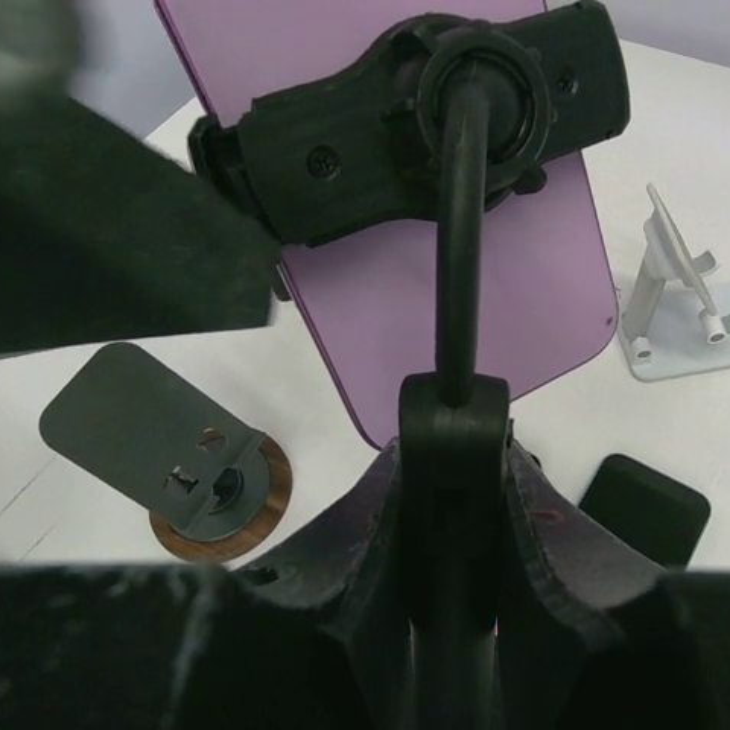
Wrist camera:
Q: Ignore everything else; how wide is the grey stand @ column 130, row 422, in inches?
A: 2.6
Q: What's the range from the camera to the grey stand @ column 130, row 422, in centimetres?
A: 35.5
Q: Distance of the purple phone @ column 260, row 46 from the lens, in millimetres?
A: 121
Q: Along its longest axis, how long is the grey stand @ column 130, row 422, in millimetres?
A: 134
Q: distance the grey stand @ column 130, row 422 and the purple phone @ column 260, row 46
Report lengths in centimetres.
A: 28.8
